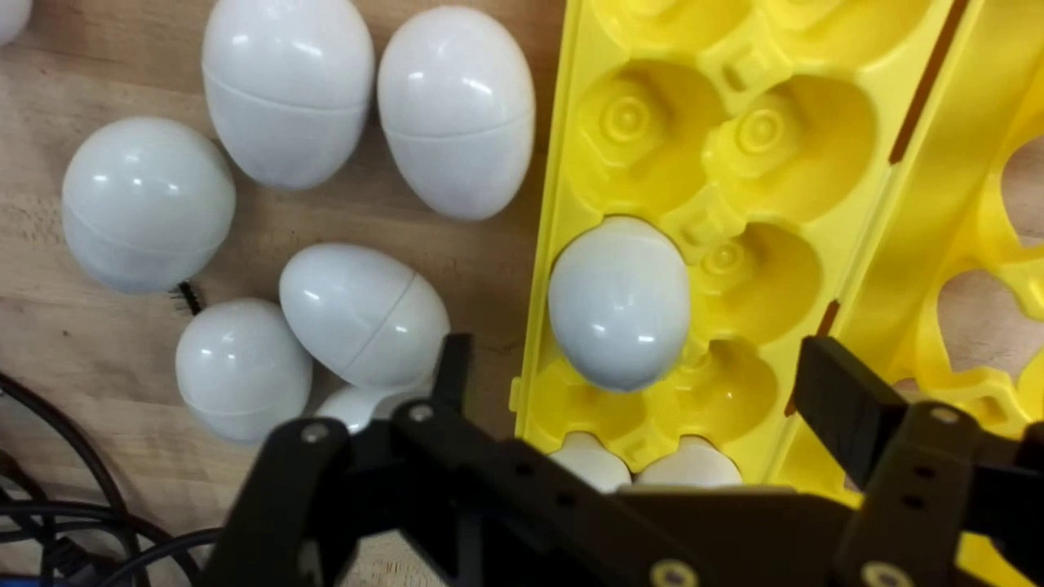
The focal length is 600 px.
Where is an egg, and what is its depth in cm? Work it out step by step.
Pixel: (454, 78)
Opposite edges: (380, 113), (534, 113)
Apparent size = 534 - 380 = 154 px
Real size: about 4.3 cm
Depth = focal length * real size / apparent size = 600 * 4.3 / 154 = 16.8 cm
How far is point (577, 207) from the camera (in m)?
0.181
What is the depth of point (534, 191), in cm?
21.4
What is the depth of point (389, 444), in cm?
11.1
